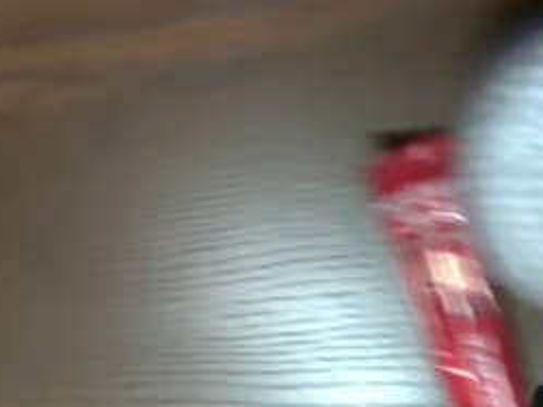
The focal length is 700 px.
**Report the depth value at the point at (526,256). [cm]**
Estimated at 19.9 centimeters.

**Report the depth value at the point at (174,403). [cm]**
Approximately 33.3 centimeters.

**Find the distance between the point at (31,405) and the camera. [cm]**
The camera is 35.2 centimeters from the point at (31,405).

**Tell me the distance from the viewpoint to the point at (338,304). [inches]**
It's about 11.8 inches away.

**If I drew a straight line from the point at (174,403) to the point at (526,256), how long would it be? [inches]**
I'd say 7.6 inches.

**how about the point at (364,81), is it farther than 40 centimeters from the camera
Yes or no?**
no

